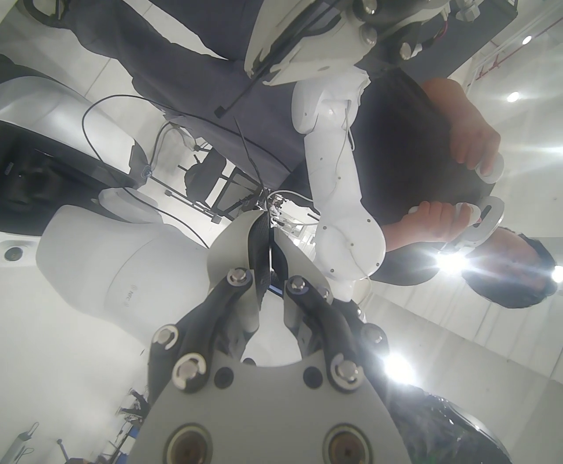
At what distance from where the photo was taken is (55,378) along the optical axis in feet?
4.60

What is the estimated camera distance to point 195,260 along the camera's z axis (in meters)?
0.38

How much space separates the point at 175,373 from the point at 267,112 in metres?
0.52

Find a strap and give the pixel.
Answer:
(247, 154)

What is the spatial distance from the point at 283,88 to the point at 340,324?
0.52 m

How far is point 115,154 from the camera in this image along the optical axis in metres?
0.73

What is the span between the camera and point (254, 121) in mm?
492

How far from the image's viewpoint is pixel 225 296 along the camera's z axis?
0.268ft

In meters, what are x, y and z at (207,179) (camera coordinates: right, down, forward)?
(-0.512, -0.410, 1.623)

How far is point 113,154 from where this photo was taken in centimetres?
71.9

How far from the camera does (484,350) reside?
13.031ft

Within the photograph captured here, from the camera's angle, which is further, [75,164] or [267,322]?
[75,164]

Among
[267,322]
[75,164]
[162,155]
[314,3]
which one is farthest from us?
[162,155]

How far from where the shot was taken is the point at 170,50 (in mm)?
549

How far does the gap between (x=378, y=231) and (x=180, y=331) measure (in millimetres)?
337

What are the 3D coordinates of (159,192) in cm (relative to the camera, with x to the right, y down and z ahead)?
(-91.9, -31.7, 167.2)

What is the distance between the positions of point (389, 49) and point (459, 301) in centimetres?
622.7

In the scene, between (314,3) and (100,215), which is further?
(100,215)
